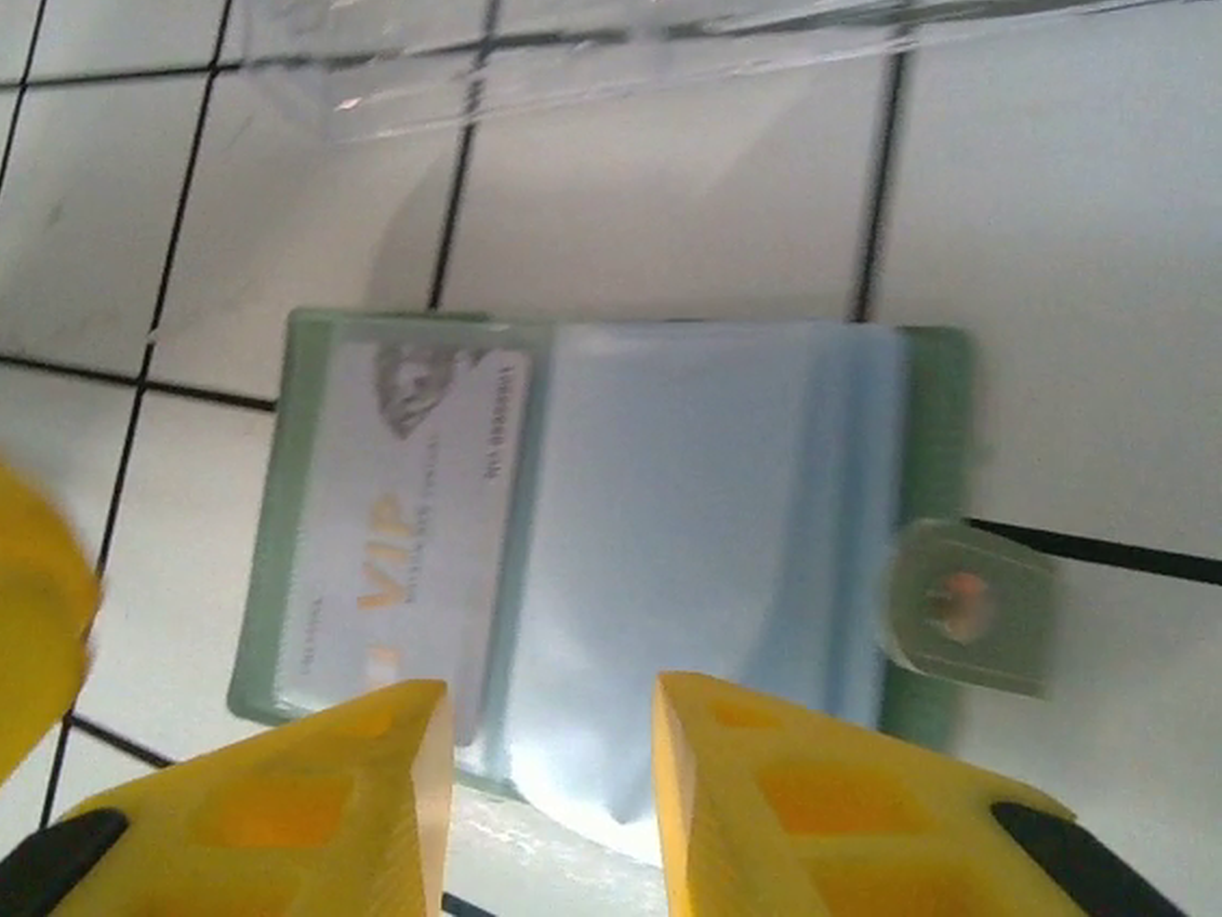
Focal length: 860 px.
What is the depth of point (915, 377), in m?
0.16
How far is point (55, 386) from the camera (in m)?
0.27
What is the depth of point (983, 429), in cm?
15.3
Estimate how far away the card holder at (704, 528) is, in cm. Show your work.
Physical span: about 10.2 cm
Opposite edges: (574, 829), (617, 324)
Span in the image = sqrt((617 - 574)^2 + (829 - 324)^2) = 507 px
Distance = focal length * physical span / span in the image = 860 * 10.2 / 507 = 17.3 cm
